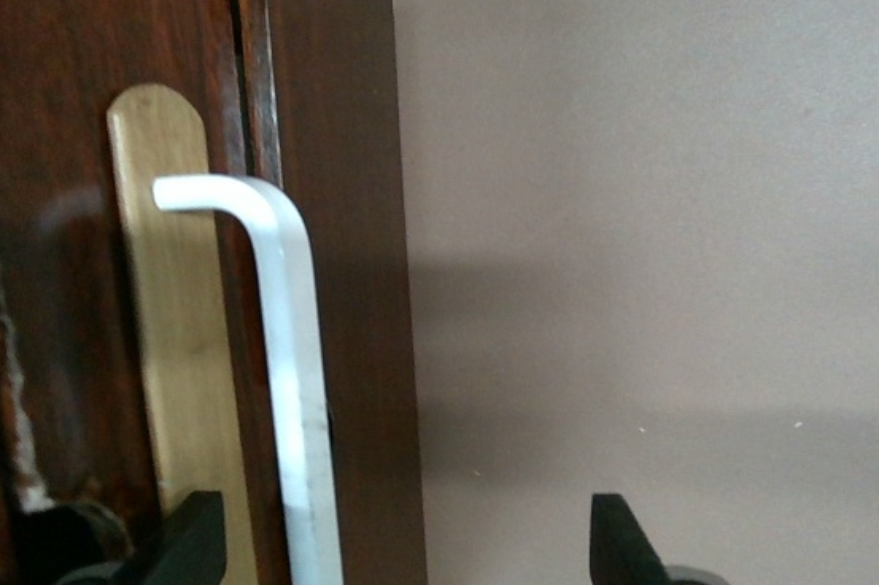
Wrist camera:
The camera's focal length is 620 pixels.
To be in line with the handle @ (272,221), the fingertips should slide 2.8 cm to the left.
